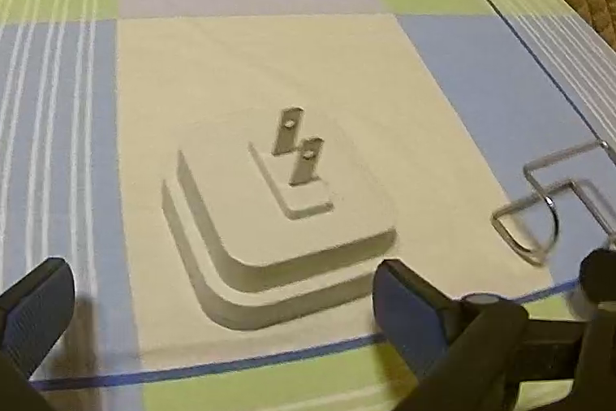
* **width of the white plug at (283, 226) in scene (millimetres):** 63
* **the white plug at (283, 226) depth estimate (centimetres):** 16.5
